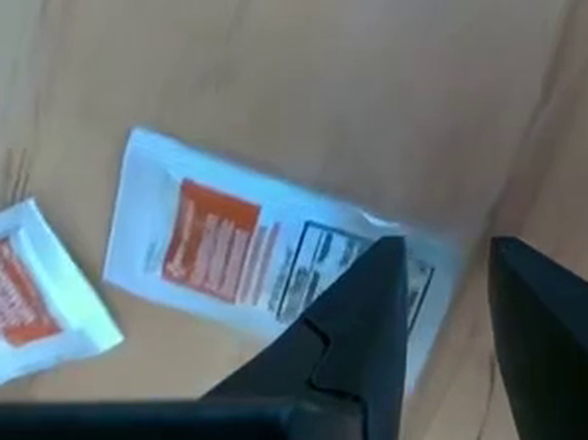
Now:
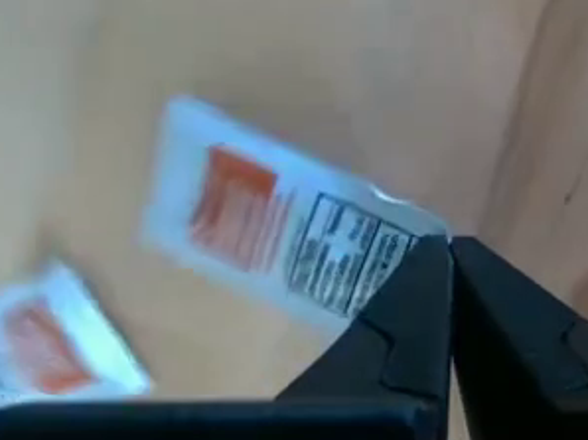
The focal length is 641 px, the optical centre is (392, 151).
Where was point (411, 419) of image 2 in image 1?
on the gripper
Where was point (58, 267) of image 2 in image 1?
[26, 204]
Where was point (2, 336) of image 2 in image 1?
out of view
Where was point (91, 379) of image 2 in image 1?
[60, 331]
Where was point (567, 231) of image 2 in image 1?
out of view
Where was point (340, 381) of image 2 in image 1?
on the gripper
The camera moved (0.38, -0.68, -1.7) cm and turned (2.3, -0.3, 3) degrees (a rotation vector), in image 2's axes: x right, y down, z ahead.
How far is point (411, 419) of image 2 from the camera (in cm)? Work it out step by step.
Match in image 1: it moves with the camera, so can't triangulate
Estimated depth ≈ 3.5 cm
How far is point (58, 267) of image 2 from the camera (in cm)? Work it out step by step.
Match in image 1: (26, 204)
Lens distortion: small
Corrected for the turn = (26, 204) rotated by (-2.3, 0.3, -3) degrees = (33, 249)
Shift in x = 33 - 58 = -25 px
Pixels from centre = 33 - 392 = -359 px
Depth = (focal length · move right - pixels from centre · move ahead) / shift = (641 · 0.38 - (-359) · (-1.7)) / (-25) = (243.58 - 610.3) / (-25) = -366.72 / (-25) = 14.7 cm
